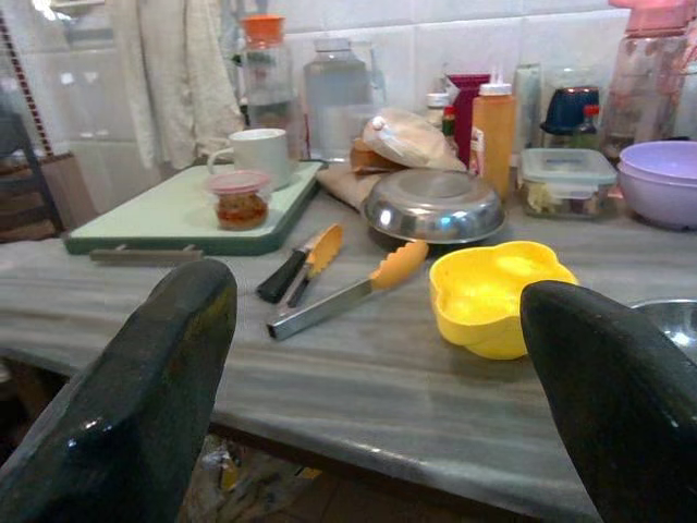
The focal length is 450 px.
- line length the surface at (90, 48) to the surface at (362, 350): 109.0 centimeters
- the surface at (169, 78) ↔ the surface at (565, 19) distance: 77.5 centimeters
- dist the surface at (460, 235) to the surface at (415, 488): 28.1 centimeters
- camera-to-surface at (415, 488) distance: 26.0 centimeters
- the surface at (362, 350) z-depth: 34.5 centimeters
